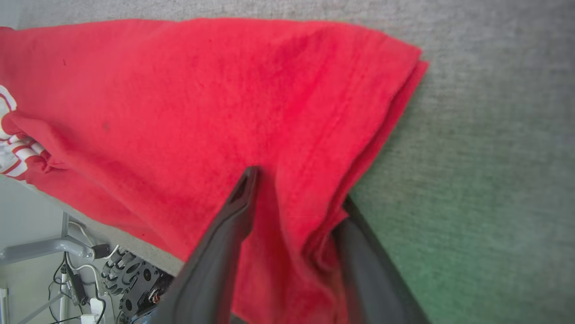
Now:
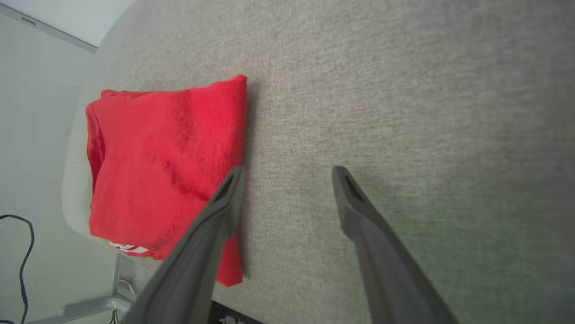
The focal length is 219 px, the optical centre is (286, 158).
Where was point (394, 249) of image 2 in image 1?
on the gripper
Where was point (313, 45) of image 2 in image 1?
out of view
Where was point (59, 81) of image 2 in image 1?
out of view
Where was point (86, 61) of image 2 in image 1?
out of view
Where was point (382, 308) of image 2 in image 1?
on the gripper
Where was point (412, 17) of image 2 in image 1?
out of view
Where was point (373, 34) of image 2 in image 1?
out of view
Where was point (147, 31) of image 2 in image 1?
out of view
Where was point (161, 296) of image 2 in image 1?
on the gripper
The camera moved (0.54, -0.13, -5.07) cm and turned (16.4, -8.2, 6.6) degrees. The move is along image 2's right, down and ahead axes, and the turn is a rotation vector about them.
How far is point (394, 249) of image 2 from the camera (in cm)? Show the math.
Same point in image 1: it moves with the camera, so can't triangulate
Depth by eye ≈ 6.4 cm
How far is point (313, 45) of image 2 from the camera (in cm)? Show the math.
Same point in image 1: out of view, so can't triangulate
Depth by eye ≈ 14.0 cm
